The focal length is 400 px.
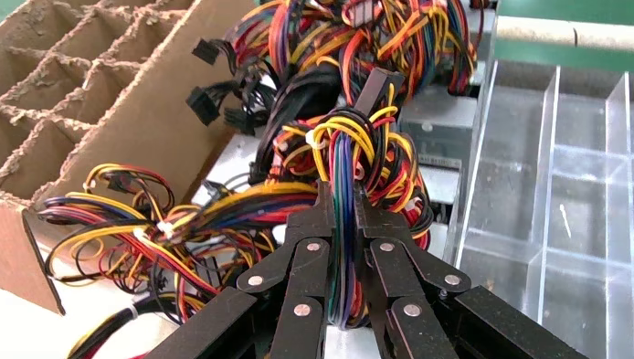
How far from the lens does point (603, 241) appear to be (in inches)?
16.95

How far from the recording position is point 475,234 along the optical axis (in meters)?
0.458

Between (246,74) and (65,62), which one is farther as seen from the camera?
(65,62)

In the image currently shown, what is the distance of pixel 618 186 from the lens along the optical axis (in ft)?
1.463

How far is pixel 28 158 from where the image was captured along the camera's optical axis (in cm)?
41.9

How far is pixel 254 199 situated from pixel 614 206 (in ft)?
1.364

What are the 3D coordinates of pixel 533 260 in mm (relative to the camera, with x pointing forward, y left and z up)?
(425, -234, -88)

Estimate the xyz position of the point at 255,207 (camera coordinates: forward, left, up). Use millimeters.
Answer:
(247, 38, -18)

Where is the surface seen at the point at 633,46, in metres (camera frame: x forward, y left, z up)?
(0.491, -0.388, 0.163)

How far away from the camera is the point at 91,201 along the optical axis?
0.933 ft

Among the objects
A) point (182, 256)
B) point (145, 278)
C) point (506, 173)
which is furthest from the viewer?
point (506, 173)

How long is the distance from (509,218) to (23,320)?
1.894ft

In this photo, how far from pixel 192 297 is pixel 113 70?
35.3 cm

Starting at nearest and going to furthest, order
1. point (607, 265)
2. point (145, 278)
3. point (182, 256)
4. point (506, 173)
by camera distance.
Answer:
point (182, 256) < point (145, 278) < point (607, 265) < point (506, 173)

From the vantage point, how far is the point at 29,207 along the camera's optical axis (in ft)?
1.130

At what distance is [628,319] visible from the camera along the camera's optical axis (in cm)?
36.2

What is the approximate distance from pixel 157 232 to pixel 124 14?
0.419 m

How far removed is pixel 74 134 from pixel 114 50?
12.9 centimetres

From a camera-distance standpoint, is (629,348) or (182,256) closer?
(182,256)

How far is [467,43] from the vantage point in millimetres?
344

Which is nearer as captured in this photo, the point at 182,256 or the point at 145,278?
the point at 182,256

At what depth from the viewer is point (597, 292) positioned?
40.3 centimetres

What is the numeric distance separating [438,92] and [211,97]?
0.717 feet
